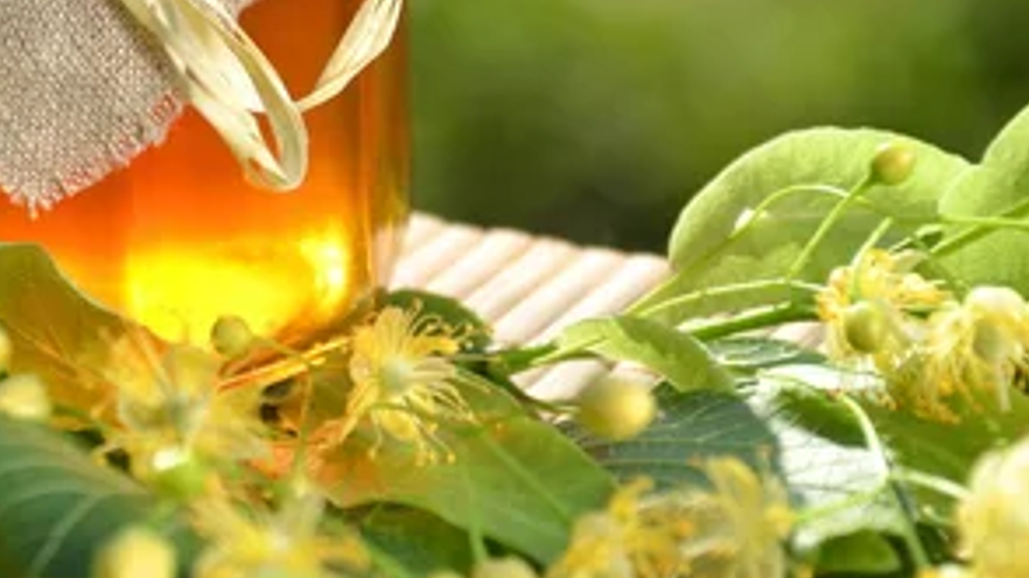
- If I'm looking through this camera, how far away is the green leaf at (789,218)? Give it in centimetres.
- Its depth is about 51 cm.
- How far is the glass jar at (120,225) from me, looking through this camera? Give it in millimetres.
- Close to 495 mm.
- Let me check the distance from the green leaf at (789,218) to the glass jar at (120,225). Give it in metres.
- About 0.07 m.
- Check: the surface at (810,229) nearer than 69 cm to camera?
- yes
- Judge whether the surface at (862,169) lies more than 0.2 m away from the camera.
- yes
